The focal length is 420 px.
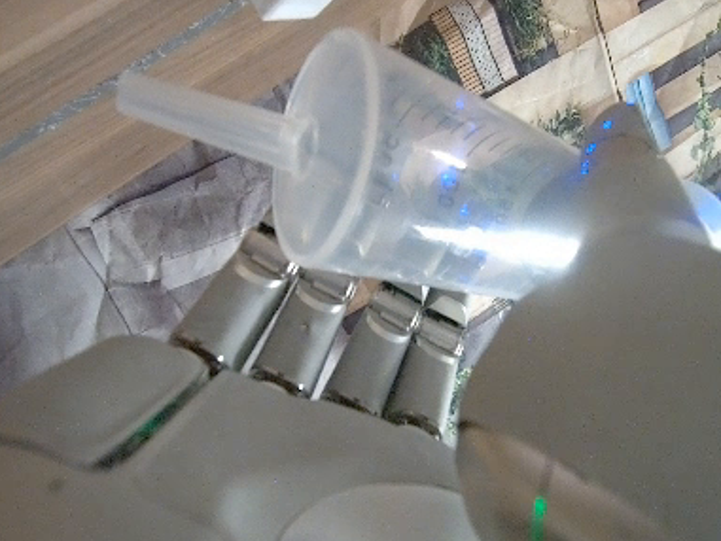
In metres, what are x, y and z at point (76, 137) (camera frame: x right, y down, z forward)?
(-0.216, -0.093, 0.339)

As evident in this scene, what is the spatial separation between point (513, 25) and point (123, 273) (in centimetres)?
61.7

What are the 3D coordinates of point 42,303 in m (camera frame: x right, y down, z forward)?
(-0.387, 0.039, 0.530)

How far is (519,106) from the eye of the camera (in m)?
0.630

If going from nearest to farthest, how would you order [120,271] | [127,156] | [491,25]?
[127,156], [120,271], [491,25]

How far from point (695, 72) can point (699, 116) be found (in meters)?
0.064

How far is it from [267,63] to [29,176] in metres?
0.242

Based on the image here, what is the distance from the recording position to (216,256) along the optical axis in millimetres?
564

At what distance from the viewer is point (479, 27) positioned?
0.609m

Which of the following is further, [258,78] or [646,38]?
[646,38]

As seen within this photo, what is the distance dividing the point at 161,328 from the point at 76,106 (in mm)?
319

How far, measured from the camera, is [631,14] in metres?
0.654

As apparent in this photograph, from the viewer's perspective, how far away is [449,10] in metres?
0.600

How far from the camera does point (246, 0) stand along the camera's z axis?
316mm

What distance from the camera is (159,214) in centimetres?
54.9

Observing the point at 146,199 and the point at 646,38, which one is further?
the point at 646,38

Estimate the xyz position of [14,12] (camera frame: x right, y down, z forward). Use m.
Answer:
(-0.147, -0.101, 0.193)

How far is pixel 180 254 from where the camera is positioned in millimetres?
555

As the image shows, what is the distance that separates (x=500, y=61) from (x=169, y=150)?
0.462 m

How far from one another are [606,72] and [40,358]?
866mm

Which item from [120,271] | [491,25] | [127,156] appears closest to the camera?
[127,156]

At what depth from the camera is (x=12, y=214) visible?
15.44 inches

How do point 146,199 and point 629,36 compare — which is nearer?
point 146,199
